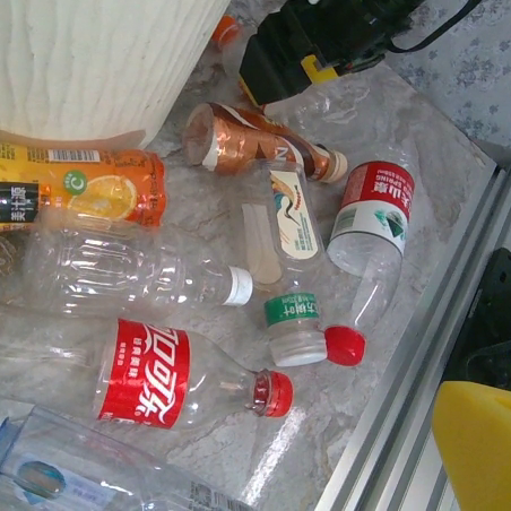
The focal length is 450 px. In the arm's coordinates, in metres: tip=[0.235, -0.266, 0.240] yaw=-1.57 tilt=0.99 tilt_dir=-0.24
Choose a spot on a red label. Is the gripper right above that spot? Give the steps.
Red label: at (149, 372)
Spot straight below the gripper: (94, 457)
Gap right in the image ≈ 0.021 m
Gap up in the image ≈ 0.043 m
Image right, in the arm's axes = (cos(yaw), sin(yaw)) = (cos(-1.57), sin(-1.57)) = (0.001, -1.000)
Image up, in the arm's axes = (-sin(yaw), cos(yaw)) = (1.000, 0.001)
Move = gap right × image right + gap up × image up = 0.021 × (0.001, -1.000) + 0.043 × (1.000, 0.001) = (0.043, -0.021) m
Goal = tip + move = (0.235, -0.266) + (0.043, -0.021) = (0.278, -0.287) m
Distance to move = √(0.043² + (-0.021)²) = 0.048 m
Lined up (within 0.02 m)? 0.048 ≥ 0.02, so no
